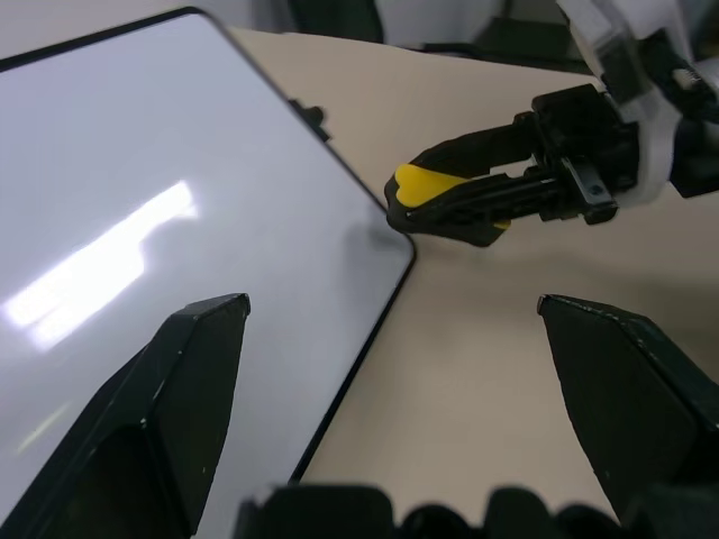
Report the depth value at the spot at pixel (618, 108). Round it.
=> roughly 19 centimeters
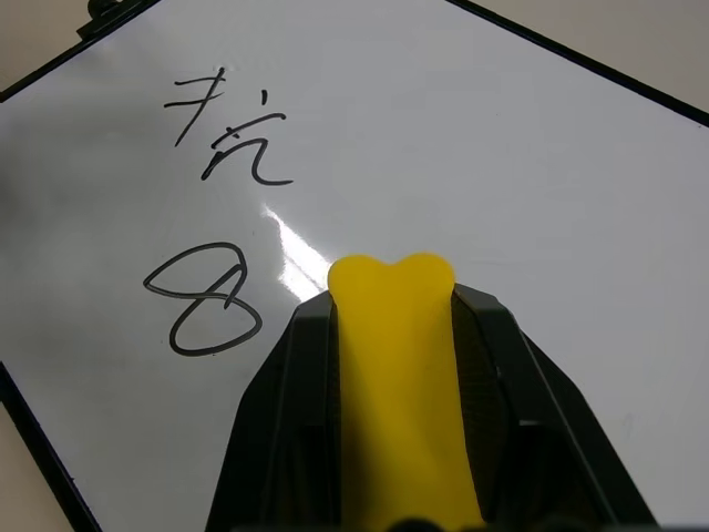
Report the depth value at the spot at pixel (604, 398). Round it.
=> roughly 10 centimeters
